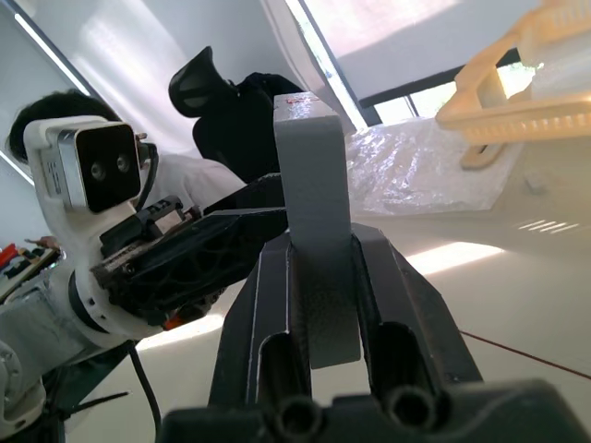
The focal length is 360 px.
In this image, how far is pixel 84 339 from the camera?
0.190 meters

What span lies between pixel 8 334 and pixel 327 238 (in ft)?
0.695

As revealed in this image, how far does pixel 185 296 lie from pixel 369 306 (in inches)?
3.96

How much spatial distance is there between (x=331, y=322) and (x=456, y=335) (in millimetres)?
38

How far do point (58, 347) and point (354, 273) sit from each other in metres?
0.193

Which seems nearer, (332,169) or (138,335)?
(332,169)

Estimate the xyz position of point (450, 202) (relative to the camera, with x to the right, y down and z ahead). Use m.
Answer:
(0.175, -0.019, 0.411)

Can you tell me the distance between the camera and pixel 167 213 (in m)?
0.175

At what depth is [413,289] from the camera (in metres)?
0.070

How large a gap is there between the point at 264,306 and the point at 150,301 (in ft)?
0.334

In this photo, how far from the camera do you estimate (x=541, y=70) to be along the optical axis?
42.6 centimetres

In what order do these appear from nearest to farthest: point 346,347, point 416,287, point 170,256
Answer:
point 416,287 < point 346,347 < point 170,256

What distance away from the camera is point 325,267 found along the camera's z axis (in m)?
0.090

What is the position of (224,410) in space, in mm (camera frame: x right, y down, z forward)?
(-11, 28, 53)

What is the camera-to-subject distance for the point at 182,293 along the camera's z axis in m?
0.145

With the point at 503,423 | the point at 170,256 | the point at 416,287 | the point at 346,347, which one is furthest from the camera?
the point at 170,256

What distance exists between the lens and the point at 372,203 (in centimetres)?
50.0

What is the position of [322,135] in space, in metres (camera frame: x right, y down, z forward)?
(0.006, -0.019, 0.082)

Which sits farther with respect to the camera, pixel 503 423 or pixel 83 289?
pixel 83 289

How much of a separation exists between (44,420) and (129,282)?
172 mm

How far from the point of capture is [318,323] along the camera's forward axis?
94mm

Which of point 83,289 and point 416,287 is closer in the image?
point 416,287

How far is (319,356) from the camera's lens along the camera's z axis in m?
0.097
